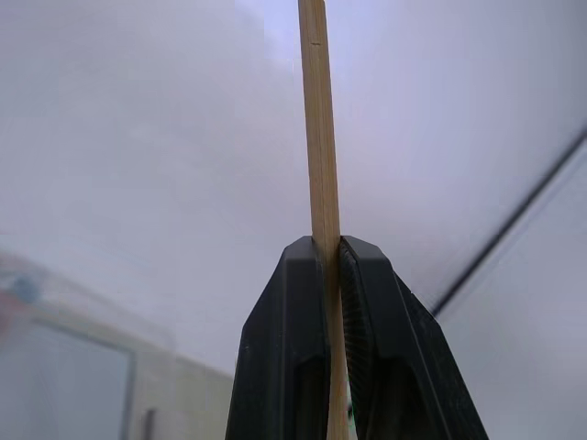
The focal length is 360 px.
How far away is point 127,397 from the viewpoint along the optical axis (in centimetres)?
44.6

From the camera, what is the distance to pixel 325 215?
0.326 ft

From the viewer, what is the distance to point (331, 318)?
0.095 meters

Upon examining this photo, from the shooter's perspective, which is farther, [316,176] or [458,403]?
[316,176]

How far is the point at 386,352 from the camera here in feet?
0.200

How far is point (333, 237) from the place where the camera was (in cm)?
9.8

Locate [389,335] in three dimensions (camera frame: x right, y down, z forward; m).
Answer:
(0.017, 0.020, 0.063)

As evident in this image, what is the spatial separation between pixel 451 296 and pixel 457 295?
0.040 feet

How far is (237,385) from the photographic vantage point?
0.197 ft

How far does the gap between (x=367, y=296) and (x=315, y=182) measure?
0.043m

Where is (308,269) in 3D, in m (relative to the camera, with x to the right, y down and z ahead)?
(0.003, 0.010, 0.075)

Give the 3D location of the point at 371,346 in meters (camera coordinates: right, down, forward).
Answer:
(0.014, 0.022, 0.063)

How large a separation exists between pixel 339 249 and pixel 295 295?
0.096 ft

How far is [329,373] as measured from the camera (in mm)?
63

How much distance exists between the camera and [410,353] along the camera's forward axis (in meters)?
0.061

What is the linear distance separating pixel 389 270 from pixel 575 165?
929 mm

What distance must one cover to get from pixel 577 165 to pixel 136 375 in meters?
0.937

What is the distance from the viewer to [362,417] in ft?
0.231
